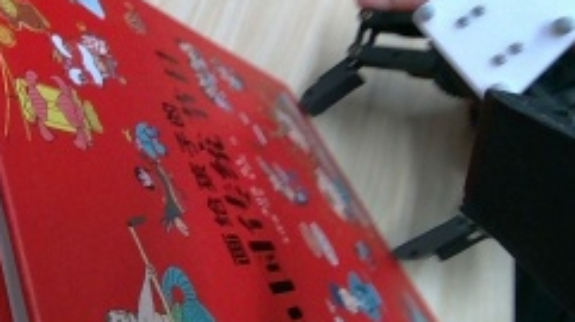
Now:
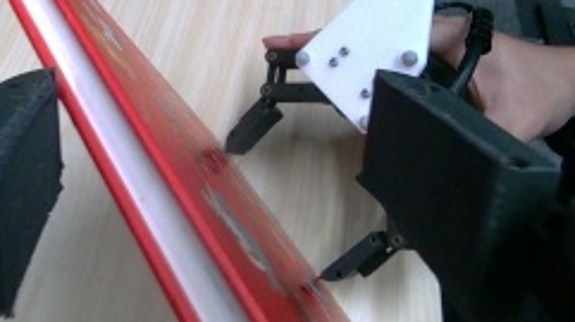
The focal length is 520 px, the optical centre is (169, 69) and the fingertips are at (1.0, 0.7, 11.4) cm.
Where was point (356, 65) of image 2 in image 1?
[492, 27]
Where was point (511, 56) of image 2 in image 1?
out of view
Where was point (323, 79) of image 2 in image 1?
[447, 38]
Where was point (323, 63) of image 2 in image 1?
[449, 21]
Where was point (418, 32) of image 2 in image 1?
out of view
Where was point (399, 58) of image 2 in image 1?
[550, 25]
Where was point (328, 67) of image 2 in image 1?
[454, 27]
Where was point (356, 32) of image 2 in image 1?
out of view
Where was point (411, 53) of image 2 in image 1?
[567, 20]
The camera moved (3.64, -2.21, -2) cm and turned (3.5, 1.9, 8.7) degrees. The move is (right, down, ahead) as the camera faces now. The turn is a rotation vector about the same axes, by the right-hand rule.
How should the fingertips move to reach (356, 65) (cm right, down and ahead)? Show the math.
Same point in image 1: (492, 27)
Lens distortion: small
With the camera's turn undone = (492, 27) rotated by (-3.5, -1.9, -8.7) degrees = (460, 13)
Shift in x = 460 - 356 = 104 px
Pixels from centre = 460 - 169 = 291 px
Depth = (focal length * move right - pixels from centre * move ahead) / shift = (520 * 3.64 - 291 * (-2)) / 104 = (1892.8 - (-582)) / 104 = 2474.8 / 104 = 23.8 cm
Right of the camera = (x - centre x) * depth / focal length = (356 - 169) * 23.8 / 520 = 8.6 cm
Down from the camera = (y - centre y) * depth / focal length = (65 - 69) * 23.8 / 520 = -0.2 cm
From the fingertips = (right, down, depth) - fingertips = (8.6, -0.2, 23.8) - (1.0, 0.7, 11.4) = (7.6, -0.9, 12.4) cm
Would the fingertips close on that exact spot? no
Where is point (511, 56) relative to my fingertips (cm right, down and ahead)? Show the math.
Same point in image 1: out of view, so can't triangulate
Depth ≈ 29.6 cm
Right of the camera ≈ 19.7 cm
Down from the camera ≈ -0.8 cm
From the fingertips = (right, down, depth) - fingertips = (19.7, -0.8, 29.6) - (1.0, 0.7, 11.4) = (18.7, -1.5, 18.2) cm
Would the fingertips close on that exact spot? no
